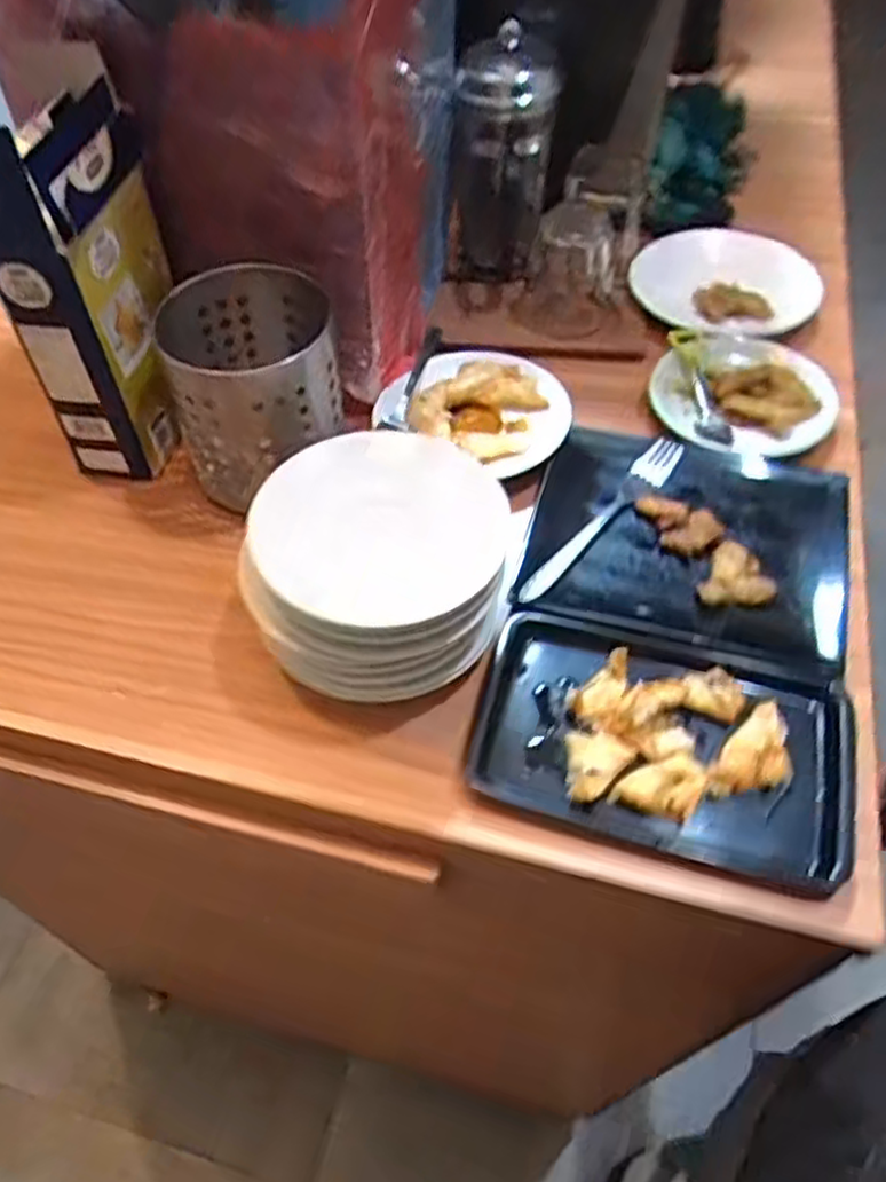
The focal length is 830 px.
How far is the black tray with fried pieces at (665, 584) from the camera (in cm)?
56.2
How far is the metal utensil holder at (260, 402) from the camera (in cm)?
59.0
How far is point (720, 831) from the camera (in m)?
0.467
